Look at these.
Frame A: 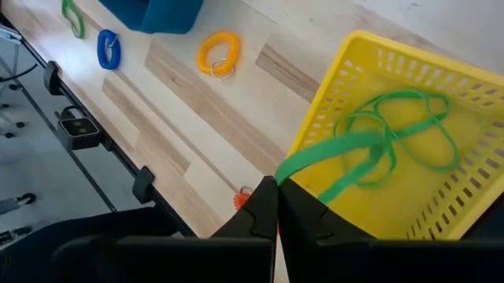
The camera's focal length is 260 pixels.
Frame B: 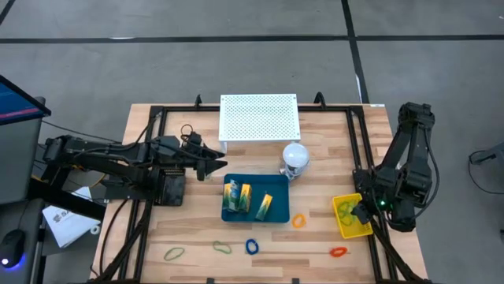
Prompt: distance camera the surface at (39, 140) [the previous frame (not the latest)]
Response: Roughly 2600 millimetres from the viewpoint.

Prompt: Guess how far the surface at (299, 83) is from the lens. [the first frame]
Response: Somewhere near 244 millimetres.

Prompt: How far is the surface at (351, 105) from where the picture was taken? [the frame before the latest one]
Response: About 219 millimetres.

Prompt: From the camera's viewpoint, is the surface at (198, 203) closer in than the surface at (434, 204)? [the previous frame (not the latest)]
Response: nope

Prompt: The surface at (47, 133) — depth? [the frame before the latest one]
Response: Looks like 2480 millimetres.

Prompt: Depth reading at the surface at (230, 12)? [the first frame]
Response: Looks like 271 millimetres.

